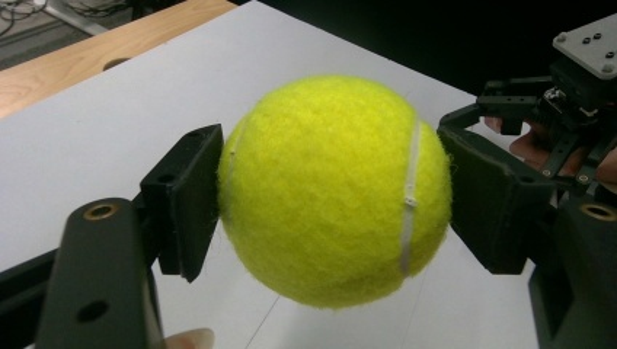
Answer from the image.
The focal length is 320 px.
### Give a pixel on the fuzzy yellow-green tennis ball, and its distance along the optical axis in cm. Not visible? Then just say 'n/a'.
(335,191), 6.0 cm

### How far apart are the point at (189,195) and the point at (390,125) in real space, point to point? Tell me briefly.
About 4.8 cm apart.

